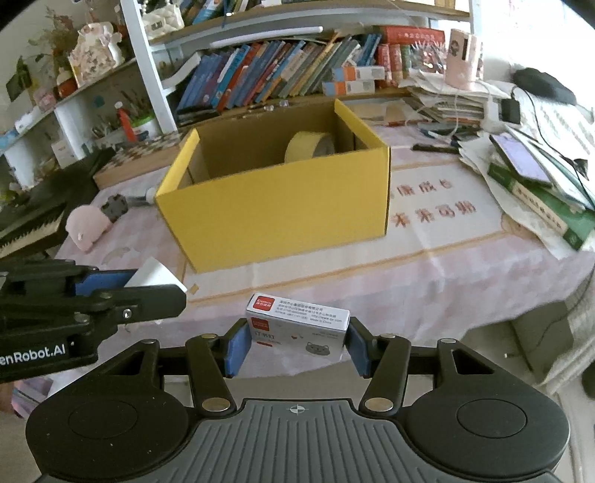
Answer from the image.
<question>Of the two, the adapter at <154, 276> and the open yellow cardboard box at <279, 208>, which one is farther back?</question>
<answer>open yellow cardboard box</answer>
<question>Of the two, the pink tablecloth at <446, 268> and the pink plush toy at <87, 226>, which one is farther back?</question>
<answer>pink plush toy</answer>
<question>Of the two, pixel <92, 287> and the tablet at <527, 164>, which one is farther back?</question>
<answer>tablet at <527, 164></answer>
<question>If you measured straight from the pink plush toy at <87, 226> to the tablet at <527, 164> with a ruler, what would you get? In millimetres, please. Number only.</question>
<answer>742</answer>
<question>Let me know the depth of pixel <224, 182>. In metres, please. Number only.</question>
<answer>0.242</answer>
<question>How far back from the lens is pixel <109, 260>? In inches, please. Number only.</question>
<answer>14.8</answer>
